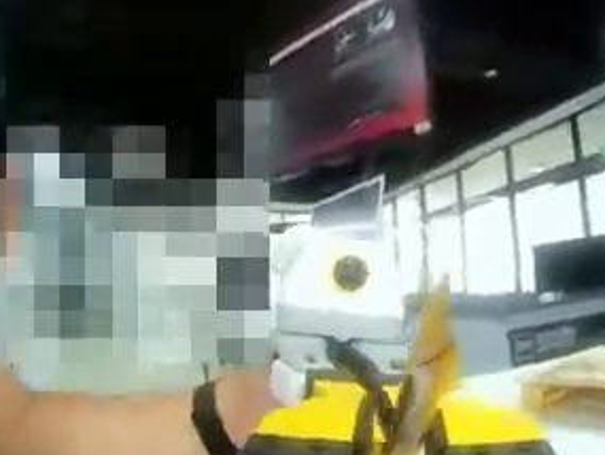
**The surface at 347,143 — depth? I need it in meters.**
0.796 m

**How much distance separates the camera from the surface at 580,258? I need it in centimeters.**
313.6 cm

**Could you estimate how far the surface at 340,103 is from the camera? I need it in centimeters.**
81.4 cm

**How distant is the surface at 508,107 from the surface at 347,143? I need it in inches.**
139.4 in

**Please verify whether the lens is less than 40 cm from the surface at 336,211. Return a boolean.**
false

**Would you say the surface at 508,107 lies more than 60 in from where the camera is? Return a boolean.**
true

